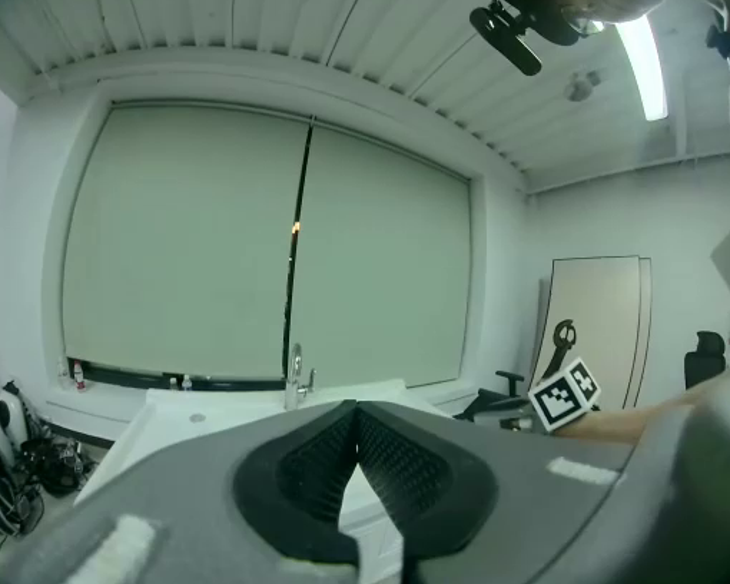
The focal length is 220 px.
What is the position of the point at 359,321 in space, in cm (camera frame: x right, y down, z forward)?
(-3.6, 21.9, 159.6)

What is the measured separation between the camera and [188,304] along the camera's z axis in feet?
3.579

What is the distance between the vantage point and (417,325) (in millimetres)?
1834

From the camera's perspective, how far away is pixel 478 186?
206.2cm

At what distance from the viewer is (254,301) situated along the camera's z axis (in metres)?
1.273

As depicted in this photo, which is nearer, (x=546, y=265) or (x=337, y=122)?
(x=337, y=122)

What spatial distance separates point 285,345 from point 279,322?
0.163 m

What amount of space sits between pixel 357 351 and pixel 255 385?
2.511 ft

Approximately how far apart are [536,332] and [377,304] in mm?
2361

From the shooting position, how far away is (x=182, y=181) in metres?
1.035

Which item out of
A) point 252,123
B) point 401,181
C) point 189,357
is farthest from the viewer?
point 401,181

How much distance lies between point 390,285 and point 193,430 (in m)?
1.500

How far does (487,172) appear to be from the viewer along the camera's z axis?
1989 millimetres

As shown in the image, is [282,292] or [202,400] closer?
[202,400]

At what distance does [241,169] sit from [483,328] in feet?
8.047

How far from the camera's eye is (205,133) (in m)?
1.070

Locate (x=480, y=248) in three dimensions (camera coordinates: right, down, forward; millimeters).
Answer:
(1179, -448, 2066)

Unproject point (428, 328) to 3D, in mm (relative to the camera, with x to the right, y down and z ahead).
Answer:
(575, 327, 1896)

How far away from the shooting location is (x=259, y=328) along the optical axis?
50.85 inches

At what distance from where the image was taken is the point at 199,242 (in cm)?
111.3

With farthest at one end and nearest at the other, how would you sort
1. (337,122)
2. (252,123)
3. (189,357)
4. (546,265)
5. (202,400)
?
(546,265) > (337,122) > (252,123) > (189,357) > (202,400)

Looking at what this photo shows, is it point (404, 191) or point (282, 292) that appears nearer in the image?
point (282, 292)

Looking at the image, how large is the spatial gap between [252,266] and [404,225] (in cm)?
122.3
